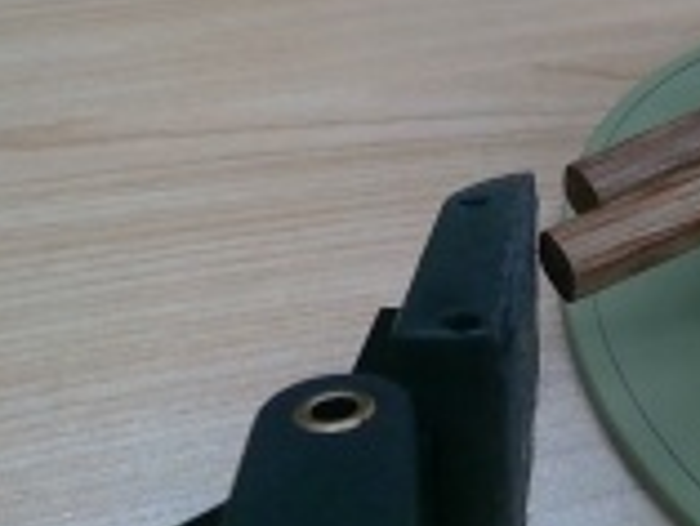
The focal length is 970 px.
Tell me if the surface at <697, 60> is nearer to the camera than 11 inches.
yes

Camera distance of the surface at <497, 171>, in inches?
7.9

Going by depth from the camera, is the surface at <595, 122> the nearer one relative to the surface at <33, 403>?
no

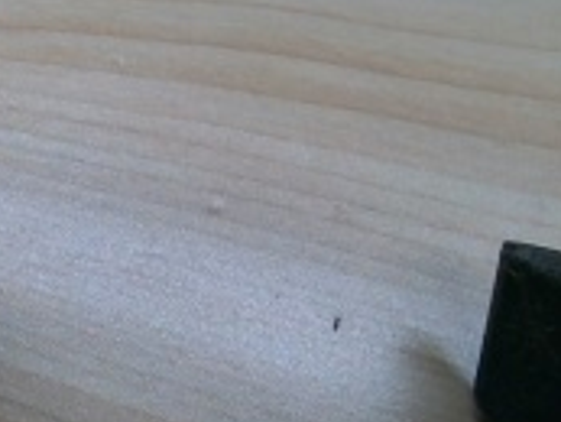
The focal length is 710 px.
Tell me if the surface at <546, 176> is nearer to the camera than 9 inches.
yes

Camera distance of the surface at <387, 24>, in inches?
5.5

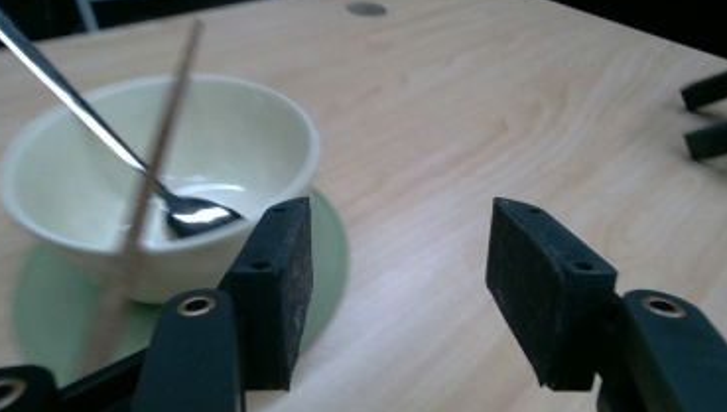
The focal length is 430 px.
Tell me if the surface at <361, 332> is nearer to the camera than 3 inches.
no

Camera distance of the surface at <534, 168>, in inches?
12.0

